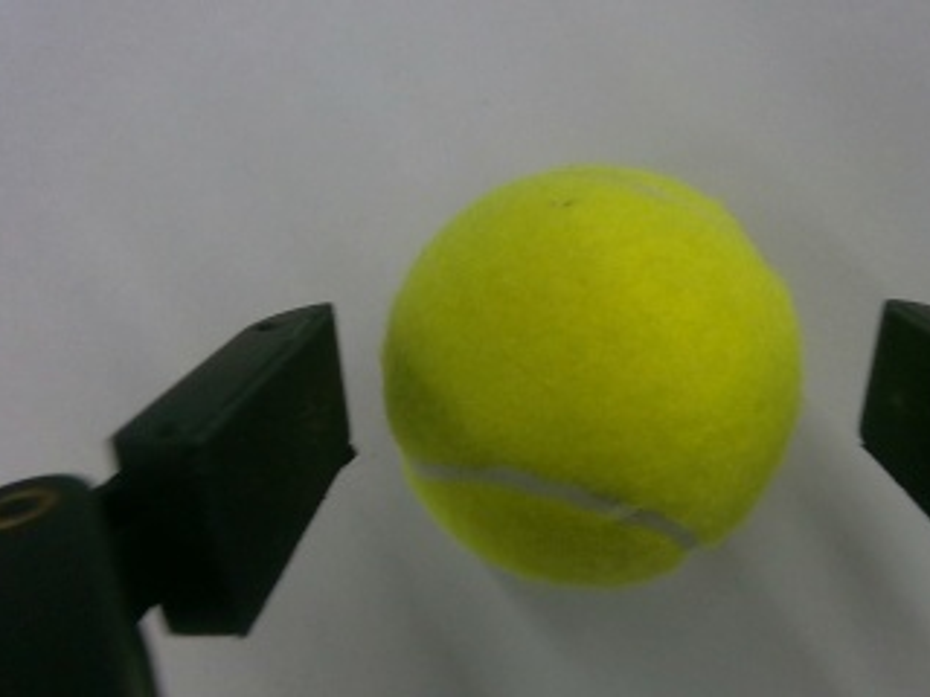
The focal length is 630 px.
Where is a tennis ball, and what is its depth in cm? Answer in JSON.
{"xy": [594, 347], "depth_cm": 7.5}
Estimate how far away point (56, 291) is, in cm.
15.3
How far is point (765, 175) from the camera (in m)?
0.137
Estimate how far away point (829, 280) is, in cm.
13.4
